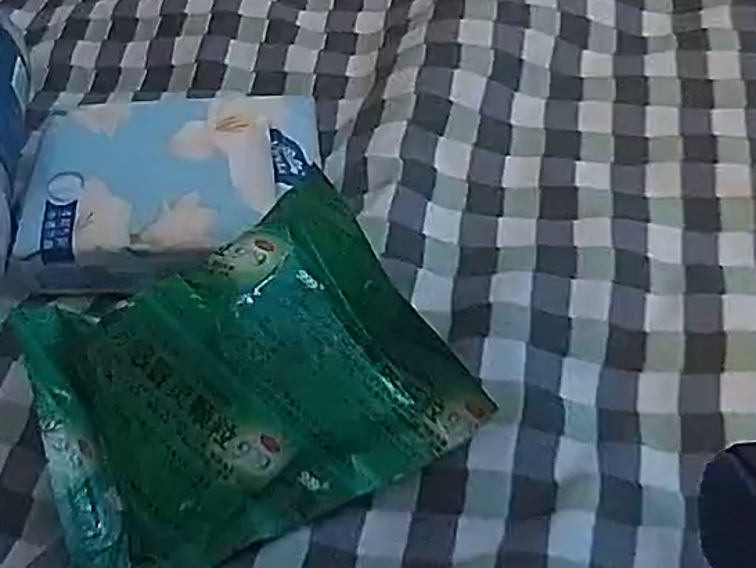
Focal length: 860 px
Operator: Need to know how long the green packet is before moving on. [cm] No need to be exact.
Robot: 8 cm
Operator: What does the green packet measure across, in cm? No need to be exact.
Robot: 6 cm
